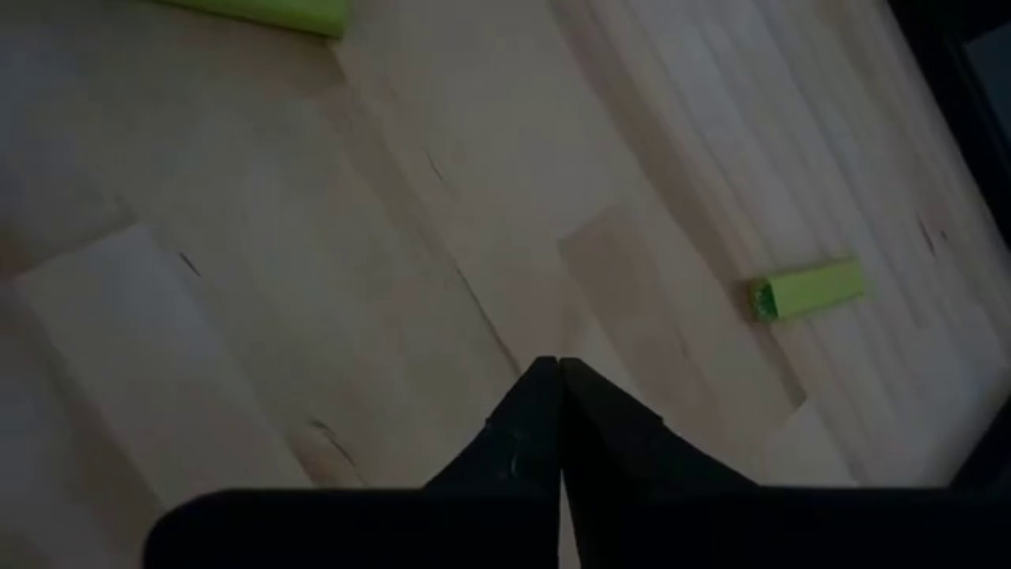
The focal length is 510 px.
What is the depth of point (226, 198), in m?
0.190
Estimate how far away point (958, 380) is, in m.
0.334
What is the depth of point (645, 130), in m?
0.267
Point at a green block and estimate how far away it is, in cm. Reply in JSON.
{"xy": [795, 293], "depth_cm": 27.2}
